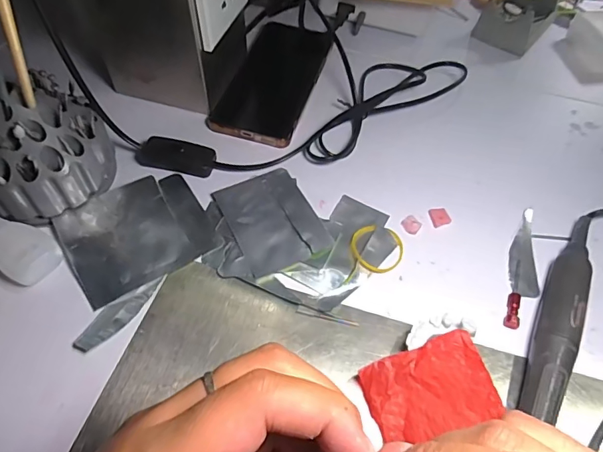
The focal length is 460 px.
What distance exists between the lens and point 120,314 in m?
0.32

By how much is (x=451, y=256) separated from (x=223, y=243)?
0.18 meters

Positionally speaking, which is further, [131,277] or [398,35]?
[398,35]

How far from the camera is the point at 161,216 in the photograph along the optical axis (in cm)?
36.3

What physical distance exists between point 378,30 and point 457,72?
112 millimetres

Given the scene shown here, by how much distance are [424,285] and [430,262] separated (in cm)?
2.2

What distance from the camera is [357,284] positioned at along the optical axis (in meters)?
0.34

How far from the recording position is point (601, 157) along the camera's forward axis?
1.367ft

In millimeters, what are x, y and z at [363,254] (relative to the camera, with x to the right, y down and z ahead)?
(47, 22, 346)

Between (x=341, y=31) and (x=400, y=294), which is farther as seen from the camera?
(x=341, y=31)

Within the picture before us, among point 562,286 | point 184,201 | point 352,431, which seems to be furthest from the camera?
point 184,201

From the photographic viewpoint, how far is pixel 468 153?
42.2 centimetres

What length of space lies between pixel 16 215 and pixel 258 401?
288mm

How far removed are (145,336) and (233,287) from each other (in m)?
0.07

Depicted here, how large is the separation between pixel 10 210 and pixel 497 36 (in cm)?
50.6

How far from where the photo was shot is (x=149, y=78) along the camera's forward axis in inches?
16.75

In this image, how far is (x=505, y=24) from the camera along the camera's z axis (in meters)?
0.50

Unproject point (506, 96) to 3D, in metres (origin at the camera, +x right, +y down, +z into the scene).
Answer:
(0.211, -0.133, 0.465)

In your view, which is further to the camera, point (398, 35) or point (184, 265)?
point (398, 35)

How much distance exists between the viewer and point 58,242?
1.115 feet

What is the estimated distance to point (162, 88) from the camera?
434 millimetres

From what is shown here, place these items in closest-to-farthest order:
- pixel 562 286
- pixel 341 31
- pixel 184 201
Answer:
pixel 562 286
pixel 184 201
pixel 341 31

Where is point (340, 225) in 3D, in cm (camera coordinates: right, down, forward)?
(3.1, -0.1, 36.1)
